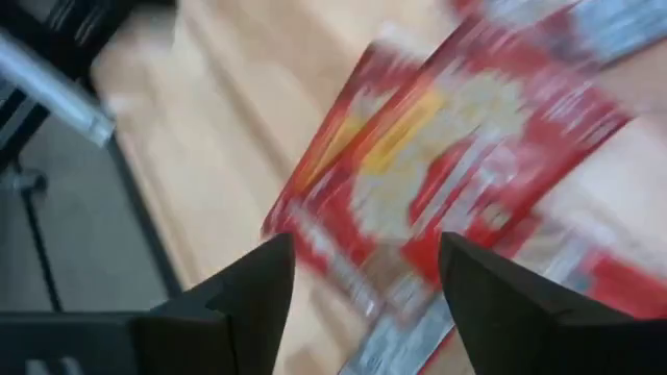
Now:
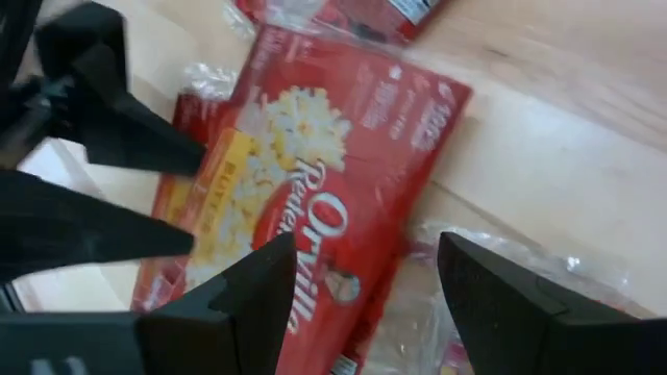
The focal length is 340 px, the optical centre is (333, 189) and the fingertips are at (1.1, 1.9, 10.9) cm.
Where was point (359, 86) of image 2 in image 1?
[547, 90]
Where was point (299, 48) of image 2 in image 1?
[503, 46]
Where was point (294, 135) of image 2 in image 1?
[484, 107]
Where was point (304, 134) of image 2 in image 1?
[493, 109]
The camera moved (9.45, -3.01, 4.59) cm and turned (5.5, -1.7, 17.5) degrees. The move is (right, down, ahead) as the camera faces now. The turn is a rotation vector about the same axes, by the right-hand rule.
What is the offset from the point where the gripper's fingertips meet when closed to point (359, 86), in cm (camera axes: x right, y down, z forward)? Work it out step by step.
In image 1: (547, 90)
Lens distortion: small
Without the rotation = (547, 90) rotated by (-5.5, 1.7, -17.5) degrees = (520, 63)
Parallax in x = 520 - 359 = 161 px
Pixels from centre = 520 - 333 = 187 px
Depth = (focal length * move right - pixels from centre * move ahead) / parallax = (340 * 9.45 - 187 * 4.59) / 161 = (3213 - 858.33) / 161 = 2354.67 / 161 = 14.6 cm
Right of the camera = (x - centre x) * depth / focal length = (359 - 333) * 14.6 / 340 = 1.1 cm
Down from the camera = (y - centre y) * depth / focal length = (86 - 189) * 14.6 / 340 = -4.4 cm
Offset = (right, down, depth) - fingertips = (1.1, -4.4, 14.6) - (1.1, 1.9, 10.9) = (0.0, -6.3, 3.7) cm
Would closing now pinch that exact spot? no
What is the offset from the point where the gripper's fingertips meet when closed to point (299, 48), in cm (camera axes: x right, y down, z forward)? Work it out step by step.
In image 1: (503, 46)
Lens distortion: small
Without the rotation = (503, 46) rotated by (-5.5, 1.7, -17.5) degrees = (463, 37)
Parallax in x = 463 - 299 = 164 px
Pixels from centre = 463 - 333 = 130 px
Depth = (focal length * move right - pixels from centre * move ahead) / parallax = (340 * 9.45 - 130 * 4.59) / 164 = (3213 - 596.7) / 164 = 2616.3 / 164 = 16.0 cm
Right of the camera = (x - centre x) * depth / focal length = (299 - 333) * 16.0 / 340 = -1.6 cm
Down from the camera = (y - centre y) * depth / focal length = (48 - 189) * 16.0 / 340 = -6.6 cm
Offset = (right, down, depth) - fingertips = (-1.6, -6.6, 16.0) - (1.1, 1.9, 10.9) = (-2.7, -8.5, 5.1) cm
Would closing now pinch that exact spot? no
